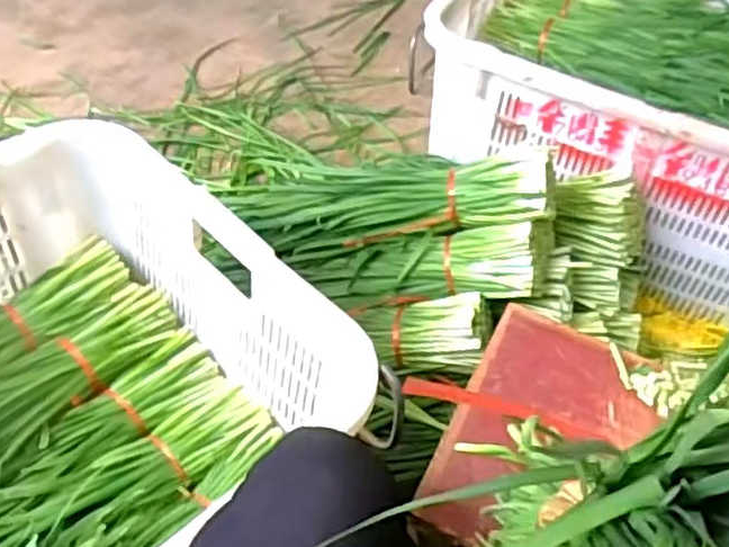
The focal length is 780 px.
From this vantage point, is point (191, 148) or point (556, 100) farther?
point (191, 148)

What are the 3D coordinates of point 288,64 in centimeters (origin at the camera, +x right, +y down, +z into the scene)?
(-13.8, -38.0, 142.6)

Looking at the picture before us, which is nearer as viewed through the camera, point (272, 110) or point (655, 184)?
point (655, 184)

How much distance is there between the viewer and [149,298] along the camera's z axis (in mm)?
854

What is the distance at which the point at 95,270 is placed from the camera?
85.1 centimetres

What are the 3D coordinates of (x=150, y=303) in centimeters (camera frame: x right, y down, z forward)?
(-23.2, 3.2, 85.0)

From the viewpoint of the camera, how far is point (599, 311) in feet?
3.208

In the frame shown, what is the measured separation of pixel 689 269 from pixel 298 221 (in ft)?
1.785

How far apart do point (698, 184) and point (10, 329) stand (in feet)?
2.632

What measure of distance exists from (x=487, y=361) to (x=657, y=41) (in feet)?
1.992

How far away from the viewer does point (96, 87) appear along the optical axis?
4.389ft

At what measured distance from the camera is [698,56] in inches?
41.03

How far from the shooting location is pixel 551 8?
1.180 m

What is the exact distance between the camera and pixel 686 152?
0.931 m

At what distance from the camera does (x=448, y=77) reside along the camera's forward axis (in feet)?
3.379

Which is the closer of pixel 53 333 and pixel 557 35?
pixel 53 333

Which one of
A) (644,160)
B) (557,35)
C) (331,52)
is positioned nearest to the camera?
(644,160)

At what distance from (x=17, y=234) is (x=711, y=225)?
83.6 cm

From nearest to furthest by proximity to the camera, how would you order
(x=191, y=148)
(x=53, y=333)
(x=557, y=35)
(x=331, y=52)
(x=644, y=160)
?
(x=53, y=333) → (x=644, y=160) → (x=557, y=35) → (x=191, y=148) → (x=331, y=52)

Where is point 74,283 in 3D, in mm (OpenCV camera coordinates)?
(-308, 10, 836)

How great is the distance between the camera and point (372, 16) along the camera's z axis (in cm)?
153.0

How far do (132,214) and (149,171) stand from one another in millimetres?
73

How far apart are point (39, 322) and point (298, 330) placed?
28.8 cm
